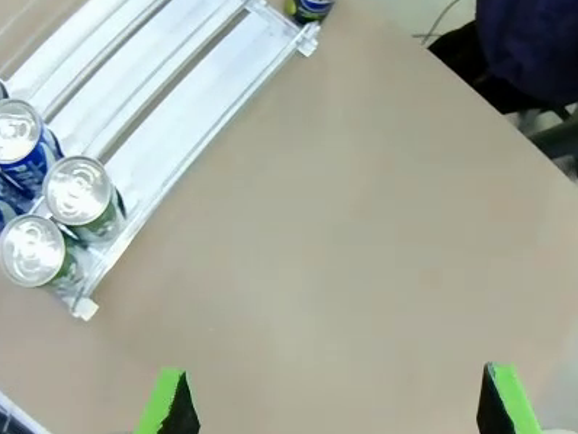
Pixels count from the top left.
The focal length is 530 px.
Operator: the depth at the spot at (371, 264), in cm?
Robot: about 55.1cm
Operator: Which is nearer in depth, the spot at (375, 128) or the spot at (500, 12)?
Robot: the spot at (375, 128)
Operator: The rack at (160, 23) closer than 78cm to the lens? Answer yes or no.
Robot: yes
